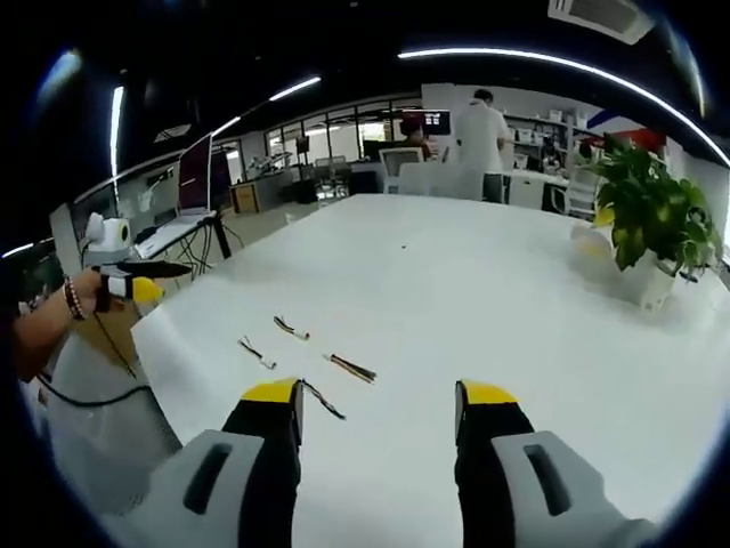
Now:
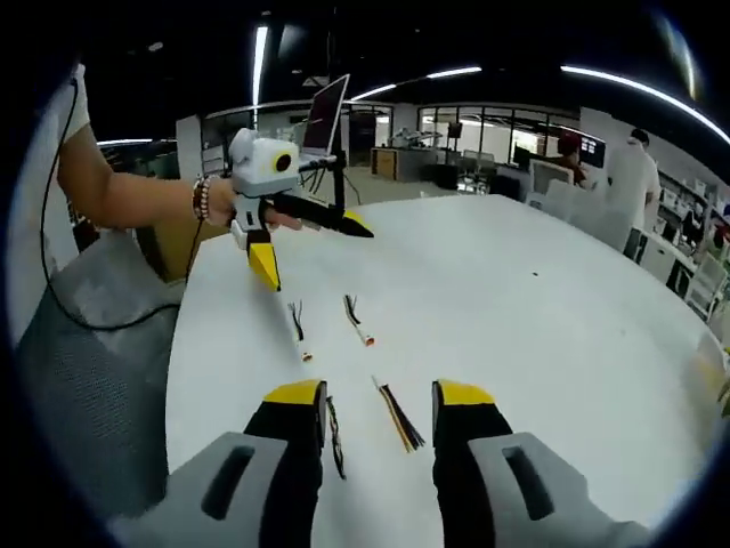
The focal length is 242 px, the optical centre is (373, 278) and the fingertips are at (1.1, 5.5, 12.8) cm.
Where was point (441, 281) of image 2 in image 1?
[337, 280]
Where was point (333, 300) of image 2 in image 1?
[267, 324]
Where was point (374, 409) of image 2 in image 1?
[335, 372]
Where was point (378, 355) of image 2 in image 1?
[318, 343]
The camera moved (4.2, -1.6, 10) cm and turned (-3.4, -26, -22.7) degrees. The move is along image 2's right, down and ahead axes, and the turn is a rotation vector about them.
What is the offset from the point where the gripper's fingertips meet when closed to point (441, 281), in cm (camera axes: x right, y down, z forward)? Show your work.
Same point in image 1: (337, 280)
Lens distortion: too large to triangulate
Depth ≈ 36.3 cm
Right of the camera ≈ 10.6 cm
Down from the camera ≈ 0.5 cm
Offset = (right, down, depth) − fingertips = (10.6, 0.5, 36.3) − (1.1, 5.5, 12.8) = (9.5, -5.0, 23.5) cm
If I closed now, would that point be between the fingertips? no
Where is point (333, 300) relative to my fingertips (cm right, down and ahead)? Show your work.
Same point in image 1: (267, 324)
Lens distortion: too large to triangulate
Depth ≈ 31.9 cm
Right of the camera = (x − centre x) × depth / focal length = (333 − 373) × 31.9 / 242 = -5.3 cm
Down from the camera = (y − centre y) × depth / focal length = (300 − 278) × 31.9 / 242 = 2.9 cm
Offset = (right, down, depth) − fingertips = (-5.3, 2.9, 31.9) − (1.1, 5.5, 12.8) = (-6.4, -2.6, 19.1) cm
If I closed now, would that point be between the fingertips? no
